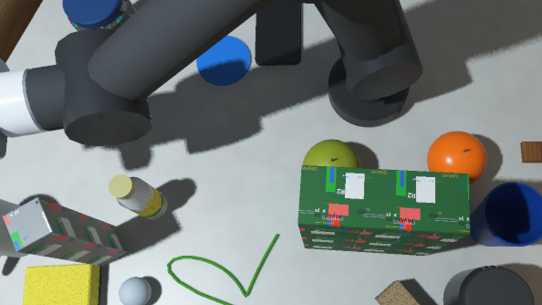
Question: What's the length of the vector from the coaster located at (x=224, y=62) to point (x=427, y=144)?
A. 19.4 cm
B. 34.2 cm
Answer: B.

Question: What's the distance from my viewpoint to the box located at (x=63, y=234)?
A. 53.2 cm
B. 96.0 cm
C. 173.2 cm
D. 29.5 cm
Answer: A.

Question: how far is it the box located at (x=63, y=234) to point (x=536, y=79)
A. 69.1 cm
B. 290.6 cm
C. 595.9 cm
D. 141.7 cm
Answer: A.

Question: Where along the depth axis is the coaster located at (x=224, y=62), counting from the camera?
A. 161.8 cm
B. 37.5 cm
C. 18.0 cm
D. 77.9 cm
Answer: D.

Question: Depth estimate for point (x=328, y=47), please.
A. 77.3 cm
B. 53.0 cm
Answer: A.

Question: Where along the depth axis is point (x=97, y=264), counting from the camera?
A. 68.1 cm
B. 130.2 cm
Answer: A.

